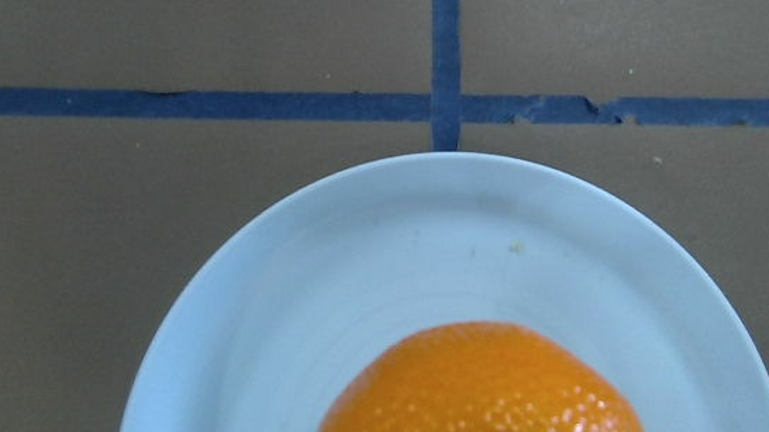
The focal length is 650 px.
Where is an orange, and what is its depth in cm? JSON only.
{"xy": [483, 424], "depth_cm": 15.1}
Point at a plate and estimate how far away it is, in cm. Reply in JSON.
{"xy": [389, 255], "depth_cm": 20.3}
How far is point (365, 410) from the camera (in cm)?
16.2
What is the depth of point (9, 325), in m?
0.20
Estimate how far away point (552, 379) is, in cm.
16.3
